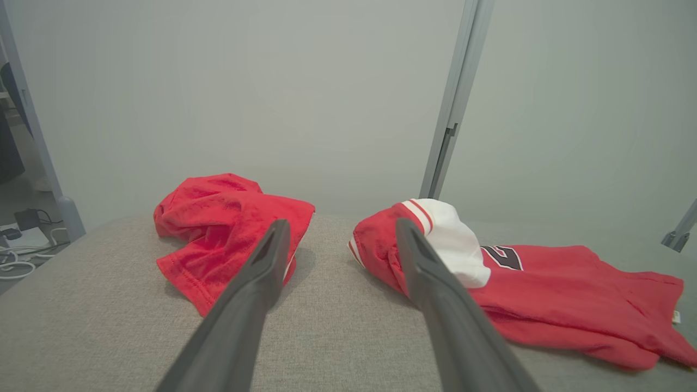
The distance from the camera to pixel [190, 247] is ten inches.
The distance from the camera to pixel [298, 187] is twenty-nine inches.
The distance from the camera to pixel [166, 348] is eight inches.
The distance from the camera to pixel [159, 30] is twenty-one inches.
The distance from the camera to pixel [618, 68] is twenty-six inches.
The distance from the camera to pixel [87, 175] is twenty-six inches.
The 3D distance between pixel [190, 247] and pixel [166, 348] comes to four inches.
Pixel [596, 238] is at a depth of nineteen inches.
